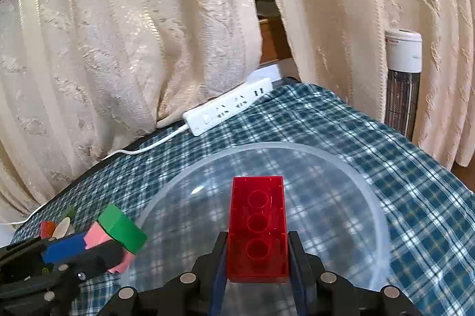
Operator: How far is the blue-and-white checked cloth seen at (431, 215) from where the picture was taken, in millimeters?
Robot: about 146 mm
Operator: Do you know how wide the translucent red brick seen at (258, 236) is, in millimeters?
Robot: about 33 mm
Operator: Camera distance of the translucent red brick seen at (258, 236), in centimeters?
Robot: about 11.4 cm
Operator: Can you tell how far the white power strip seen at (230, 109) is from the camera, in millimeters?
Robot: about 382 mm
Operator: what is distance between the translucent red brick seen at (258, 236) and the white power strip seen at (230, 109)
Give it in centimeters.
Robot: about 32.1 cm
